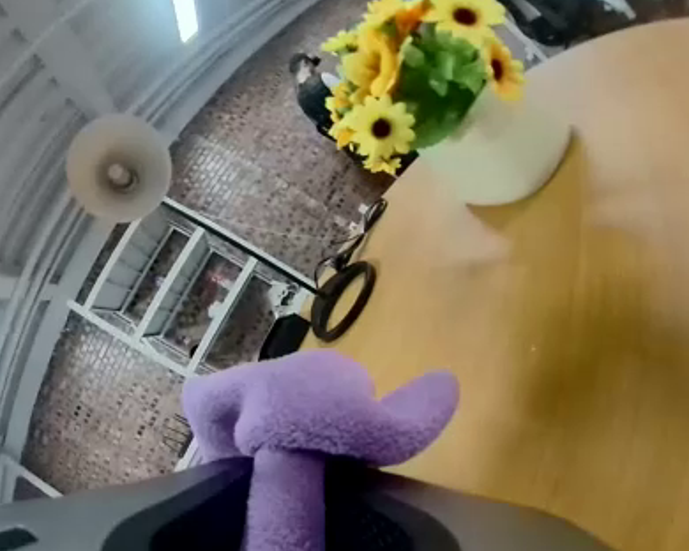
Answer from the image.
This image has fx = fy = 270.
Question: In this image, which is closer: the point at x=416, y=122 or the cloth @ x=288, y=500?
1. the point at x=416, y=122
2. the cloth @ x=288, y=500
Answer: 2.

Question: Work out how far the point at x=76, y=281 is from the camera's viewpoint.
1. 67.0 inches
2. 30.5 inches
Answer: 1.

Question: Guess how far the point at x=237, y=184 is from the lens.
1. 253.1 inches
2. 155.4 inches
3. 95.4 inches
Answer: 3.

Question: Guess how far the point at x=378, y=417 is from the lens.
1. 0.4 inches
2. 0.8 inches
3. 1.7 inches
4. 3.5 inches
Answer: 4.

